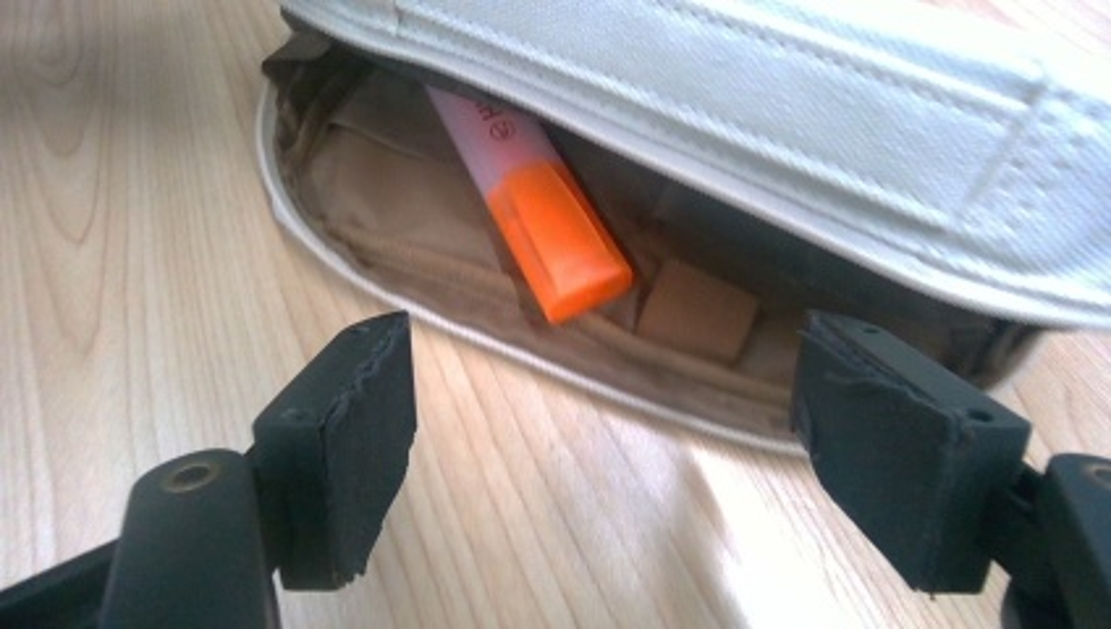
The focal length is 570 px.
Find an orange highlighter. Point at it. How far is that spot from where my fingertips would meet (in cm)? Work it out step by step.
Where the fingertips would meet: pixel (599, 347), depth ~ 11.2 cm
Orange highlighter: pixel (543, 221), depth ~ 14.6 cm
Ahead = object depth - fingertip depth = 14.6 - 11.2 = 3.4 cm
Right of the fingertips ~ -1.2 cm
Down from the fingertips ~ -3.0 cm
Total distance = sqrt(ahead**2 + right**2 + down**2) = sqrt(3.4**2 + (-1.2)**2 + (-3.0)**2) = 4.7 cm
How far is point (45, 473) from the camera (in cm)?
14.0
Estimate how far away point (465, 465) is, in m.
0.141
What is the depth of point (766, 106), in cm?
9.7
